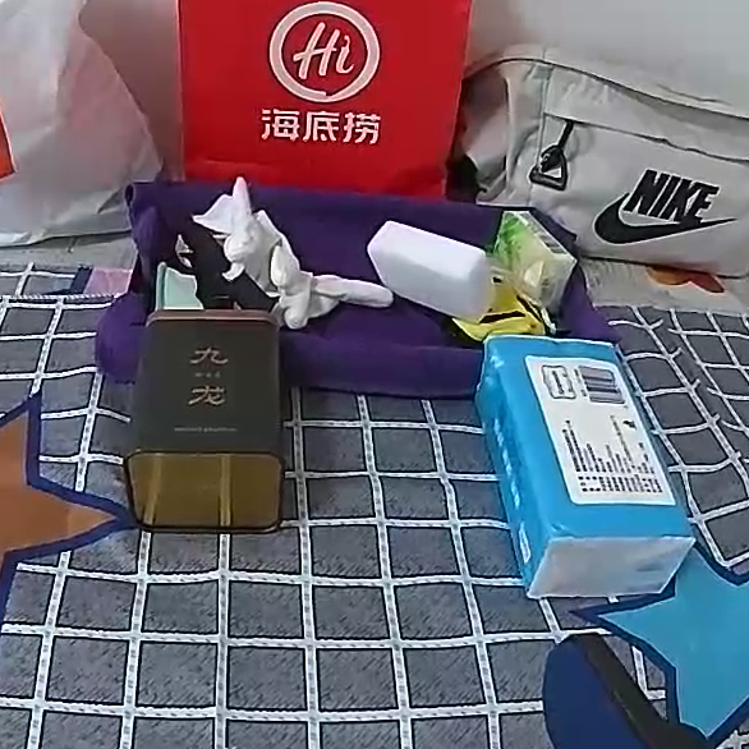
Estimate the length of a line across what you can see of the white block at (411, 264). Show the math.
Physical span ≈ 9.1 cm
Endpoints: (366, 249), (492, 291)
Span in pixels = sqrt((492 - 366)^2 + (291 - 249)^2) = 133 px
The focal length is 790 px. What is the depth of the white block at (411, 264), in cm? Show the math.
Depth = focal length * physical span / span in pixels = 790 * 9.1 / 133 = 54.1 cm
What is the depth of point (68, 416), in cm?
47.9
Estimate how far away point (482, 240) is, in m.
0.643
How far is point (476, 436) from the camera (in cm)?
48.5
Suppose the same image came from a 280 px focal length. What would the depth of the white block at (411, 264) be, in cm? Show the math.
Depth = focal length * physical span / span in pixels = 280 * 9.1 / 133 = 19.2 cm
